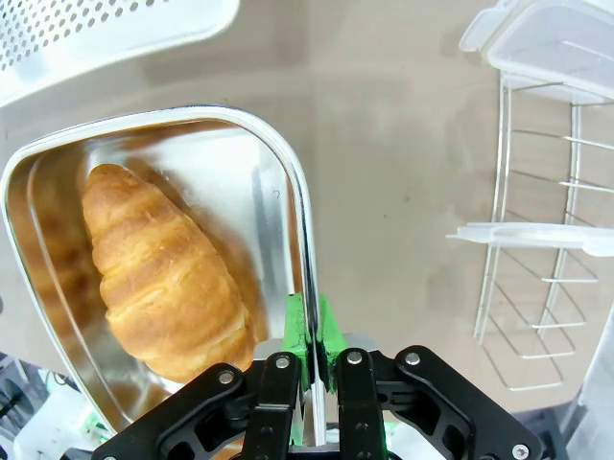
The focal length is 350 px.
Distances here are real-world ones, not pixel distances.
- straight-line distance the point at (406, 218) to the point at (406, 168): 5 cm
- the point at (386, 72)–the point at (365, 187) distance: 11 cm
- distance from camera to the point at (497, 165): 30 cm
